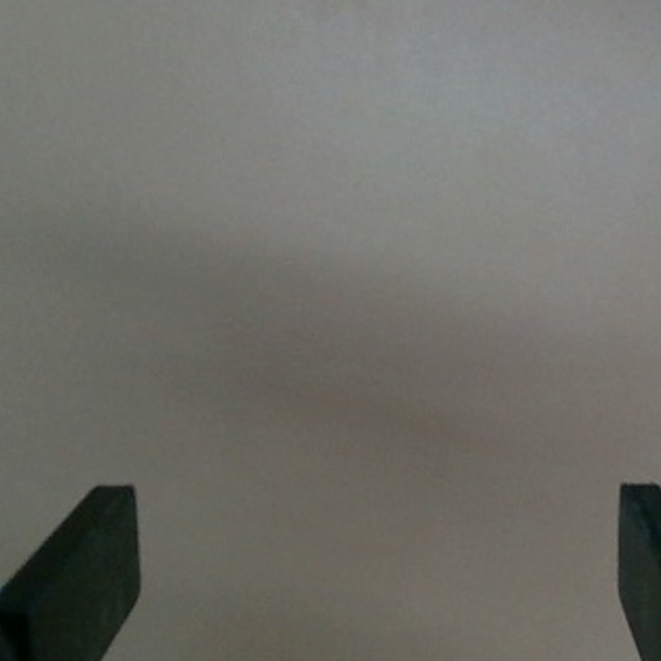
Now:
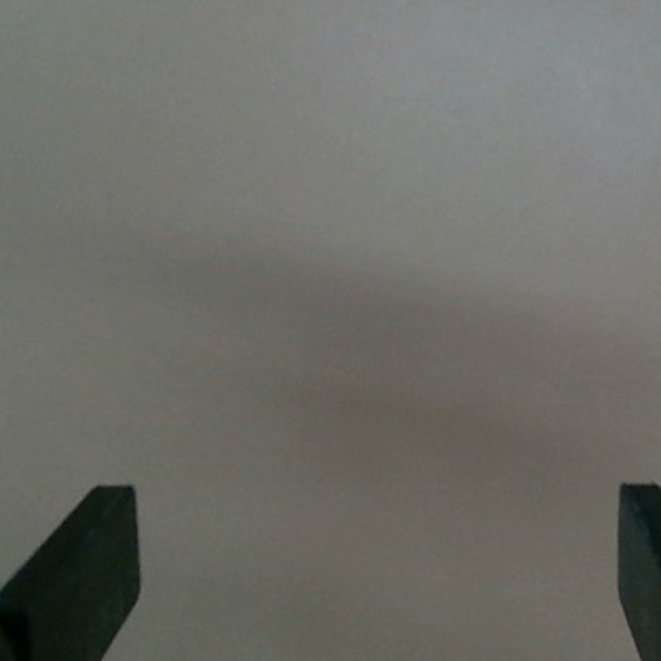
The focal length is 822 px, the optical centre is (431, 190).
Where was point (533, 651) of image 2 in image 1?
out of view
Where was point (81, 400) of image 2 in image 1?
[3, 475]
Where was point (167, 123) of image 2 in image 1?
[112, 178]
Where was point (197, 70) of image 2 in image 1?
[146, 122]
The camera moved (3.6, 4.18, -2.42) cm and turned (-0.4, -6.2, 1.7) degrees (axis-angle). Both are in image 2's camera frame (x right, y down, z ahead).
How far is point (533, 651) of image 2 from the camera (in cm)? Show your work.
Match in image 1: out of view, so can't triangulate
Estimated depth ≈ 58.4 cm
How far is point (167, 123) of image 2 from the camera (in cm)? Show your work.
Match in image 1: (112, 178)
Lens distortion: small
Without the rotation = (112, 178) rotated by (0.4, 6.2, -1.7) degrees = (210, 181)
Shift in y = 181 - 123 = 58 px
Pixels from centre = 181 - 190 = -9 px
Depth = (focal length * move down - pixels from centre * move ahead) / shift = (822 * 4.18 - (-9) * (-2.42)) / 58 = (3435.96 - 21.78) / 58 = 3414.18 / 58 = 58.9 cm
